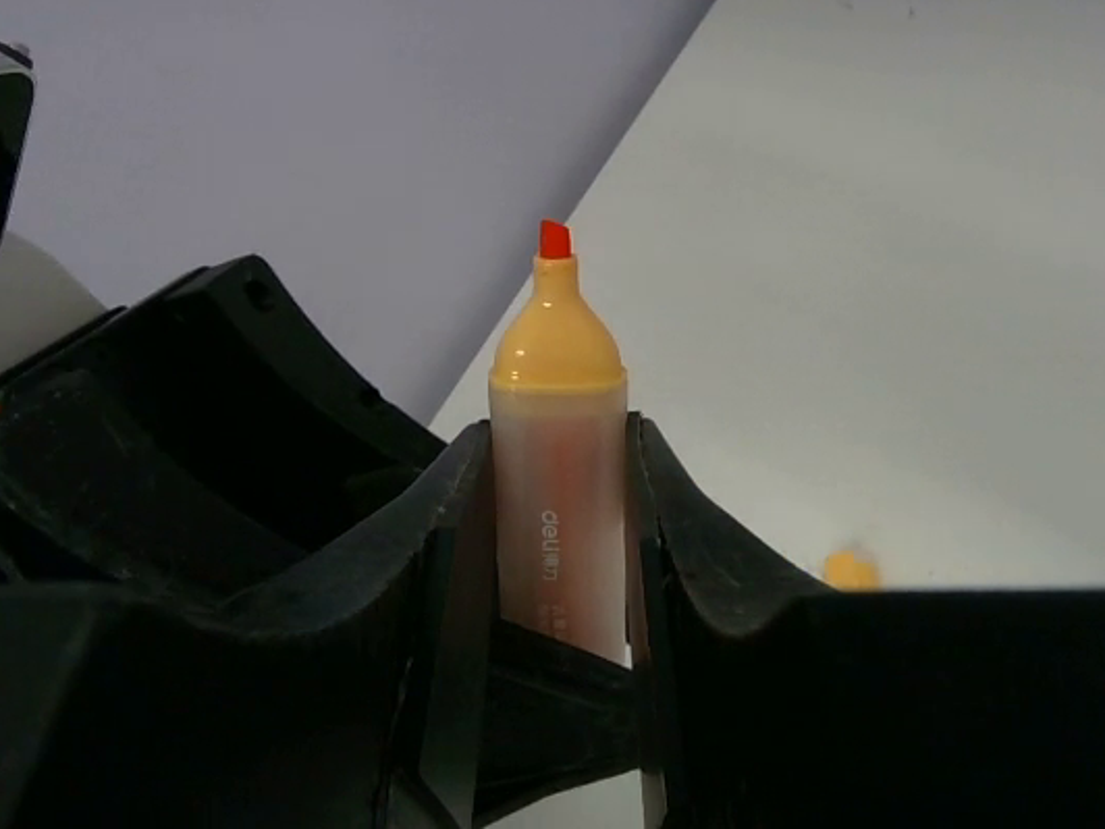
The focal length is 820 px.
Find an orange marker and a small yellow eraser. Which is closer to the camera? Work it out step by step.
Orange marker: pixel (557, 372), depth: about 13.2 cm
Small yellow eraser: pixel (848, 570), depth: about 36.6 cm
Depths: 13.2 < 36.6
Closer: orange marker
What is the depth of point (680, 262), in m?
0.54
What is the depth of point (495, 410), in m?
0.14
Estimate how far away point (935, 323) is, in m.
0.40
